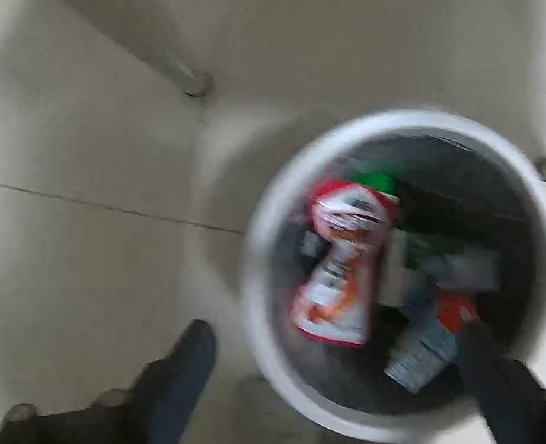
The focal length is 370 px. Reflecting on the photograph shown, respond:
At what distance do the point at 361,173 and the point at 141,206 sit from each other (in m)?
0.349

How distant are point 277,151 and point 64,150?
375 millimetres

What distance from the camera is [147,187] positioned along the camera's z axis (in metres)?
0.546

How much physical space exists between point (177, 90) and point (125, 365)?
1.516 ft

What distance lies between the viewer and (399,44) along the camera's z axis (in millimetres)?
501

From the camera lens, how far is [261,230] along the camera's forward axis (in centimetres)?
29.7

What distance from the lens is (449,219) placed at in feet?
1.219

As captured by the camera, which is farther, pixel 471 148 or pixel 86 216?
pixel 86 216

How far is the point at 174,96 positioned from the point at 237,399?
1.581ft

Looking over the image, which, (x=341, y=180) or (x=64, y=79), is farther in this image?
(x=64, y=79)

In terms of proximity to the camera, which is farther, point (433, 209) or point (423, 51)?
point (423, 51)

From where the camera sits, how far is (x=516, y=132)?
0.497 meters

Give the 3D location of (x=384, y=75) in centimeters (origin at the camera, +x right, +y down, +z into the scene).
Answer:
(16.4, -22.6, 50.8)

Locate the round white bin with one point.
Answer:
[271, 357]

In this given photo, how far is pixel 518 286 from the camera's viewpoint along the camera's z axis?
0.269 metres

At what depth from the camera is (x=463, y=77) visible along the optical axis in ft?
1.630

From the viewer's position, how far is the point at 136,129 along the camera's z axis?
0.542 m

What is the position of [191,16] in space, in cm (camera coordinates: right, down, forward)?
(-14.6, -33.1, 51.8)
